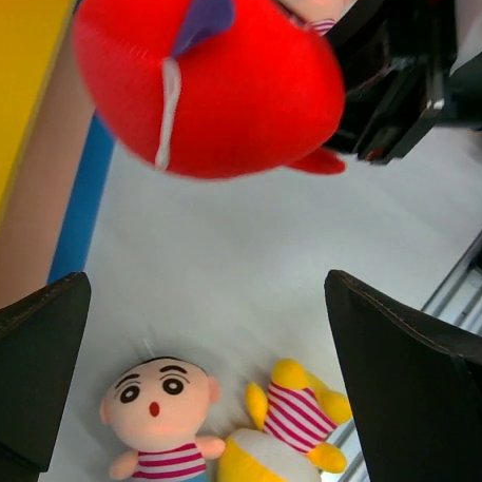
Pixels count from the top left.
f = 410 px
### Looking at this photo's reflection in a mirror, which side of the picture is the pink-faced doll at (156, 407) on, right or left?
right

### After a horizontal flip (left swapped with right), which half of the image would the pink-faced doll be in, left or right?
right

